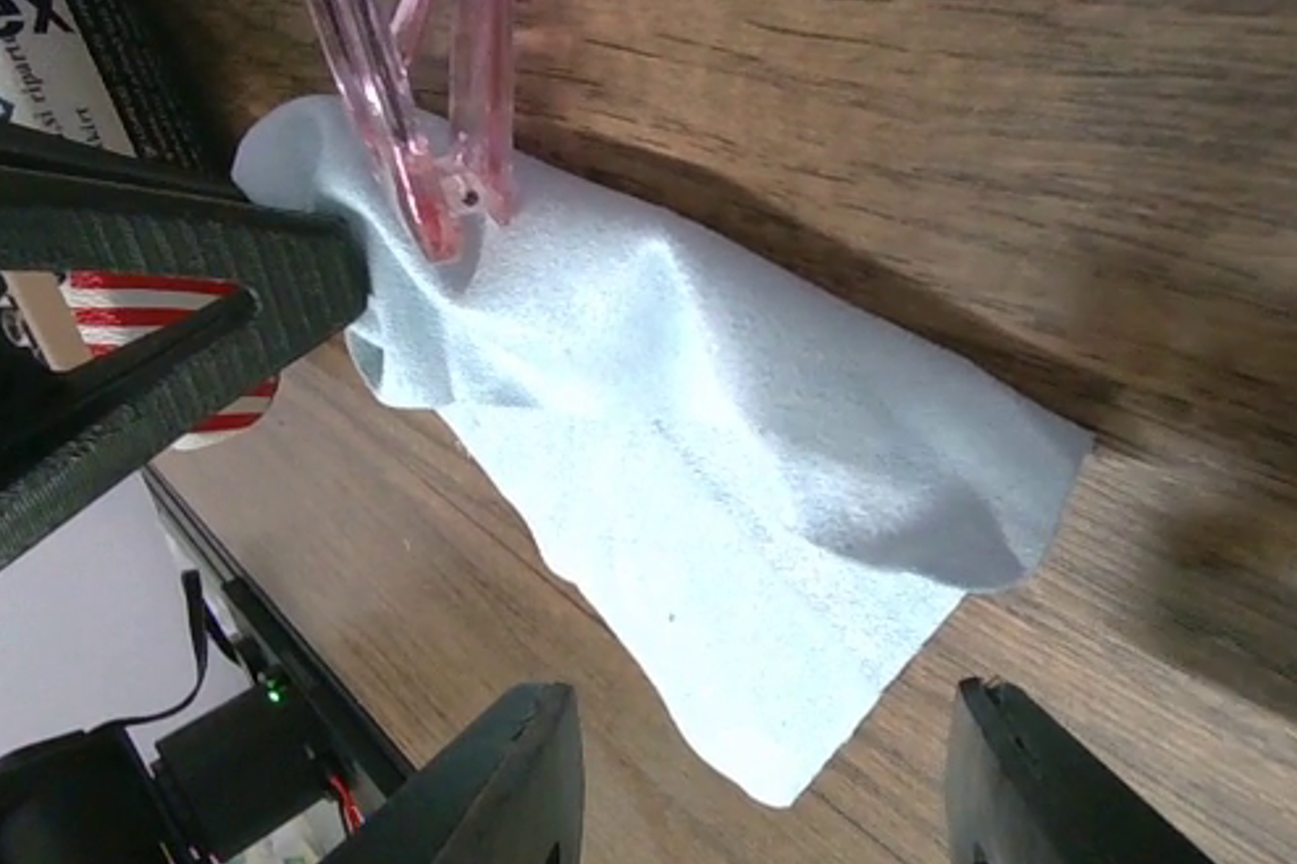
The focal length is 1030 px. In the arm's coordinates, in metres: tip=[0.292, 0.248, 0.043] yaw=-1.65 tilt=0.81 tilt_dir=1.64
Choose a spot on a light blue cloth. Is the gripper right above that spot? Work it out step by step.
Light blue cloth: at (773, 481)
Spot straight below the gripper: (970, 580)
Gap right in the image ≈ -0.018 m
Gap up in the image ≈ 0.011 m
Image right, in the arm's axes = (cos(yaw), sin(yaw)) = (cos(-1.65), sin(-1.65)) = (-0.079, -0.997)
Image up, in the arm's axes = (-sin(yaw), cos(yaw)) = (0.997, -0.079)
Move = gap right × image right + gap up × image up = -0.018 × (-0.079, -0.997) + 0.011 × (0.997, -0.079) = (0.012, 0.017) m
Goal = tip + move = (0.292, 0.248) + (0.012, 0.017) = (0.304, 0.265) m
Distance to move = √(0.012² + 0.017²) = 0.021 m
Lined up (within 0.02 m)? 0.021 ≥ 0.02, so no
